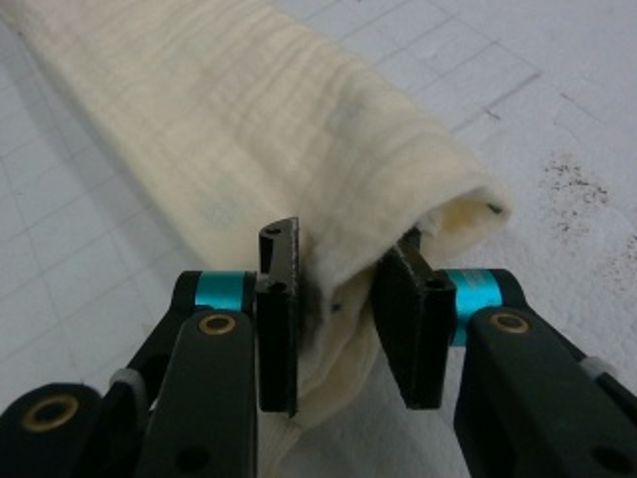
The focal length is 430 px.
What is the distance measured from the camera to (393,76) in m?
0.150

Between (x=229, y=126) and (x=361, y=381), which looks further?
(x=229, y=126)

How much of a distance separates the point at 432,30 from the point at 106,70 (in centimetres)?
12.3

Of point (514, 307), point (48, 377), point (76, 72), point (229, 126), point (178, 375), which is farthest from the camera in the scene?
point (76, 72)

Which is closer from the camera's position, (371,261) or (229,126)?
(371,261)

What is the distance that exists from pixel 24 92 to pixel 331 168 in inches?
5.69

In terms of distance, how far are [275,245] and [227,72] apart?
0.087 meters

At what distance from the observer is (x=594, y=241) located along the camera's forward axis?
0.116 m

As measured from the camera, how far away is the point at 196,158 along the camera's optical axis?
12.8 cm

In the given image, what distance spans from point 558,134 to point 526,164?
15mm

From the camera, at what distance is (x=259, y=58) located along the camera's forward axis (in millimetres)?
145

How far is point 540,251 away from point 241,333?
8.7 cm

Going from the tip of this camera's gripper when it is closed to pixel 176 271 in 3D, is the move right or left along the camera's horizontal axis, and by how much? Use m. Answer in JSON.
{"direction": "left", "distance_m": 0.040}

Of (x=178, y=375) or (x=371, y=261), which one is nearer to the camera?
(x=178, y=375)

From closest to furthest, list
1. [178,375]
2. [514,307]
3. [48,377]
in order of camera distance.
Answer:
[178,375] → [514,307] → [48,377]

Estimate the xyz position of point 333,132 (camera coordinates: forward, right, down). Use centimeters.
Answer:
(11.7, 0.4, -2.9)

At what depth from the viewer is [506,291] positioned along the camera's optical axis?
0.255 feet

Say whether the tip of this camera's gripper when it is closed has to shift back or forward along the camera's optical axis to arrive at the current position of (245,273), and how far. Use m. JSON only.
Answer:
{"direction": "back", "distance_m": 0.031}

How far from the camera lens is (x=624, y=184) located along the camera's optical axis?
0.123m

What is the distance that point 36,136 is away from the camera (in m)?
0.157

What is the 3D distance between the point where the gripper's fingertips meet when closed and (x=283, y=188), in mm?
24

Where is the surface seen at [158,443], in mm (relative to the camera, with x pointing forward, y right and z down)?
(46, -17, 22)

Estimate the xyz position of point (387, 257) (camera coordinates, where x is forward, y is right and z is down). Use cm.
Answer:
(8.9, 1.4, 0.4)

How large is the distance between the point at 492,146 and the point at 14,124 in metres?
0.175

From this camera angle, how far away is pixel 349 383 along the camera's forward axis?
0.091m

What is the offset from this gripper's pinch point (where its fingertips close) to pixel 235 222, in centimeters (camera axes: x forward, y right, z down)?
(0.0, -2.3, -1.3)

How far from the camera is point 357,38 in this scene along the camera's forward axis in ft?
0.529
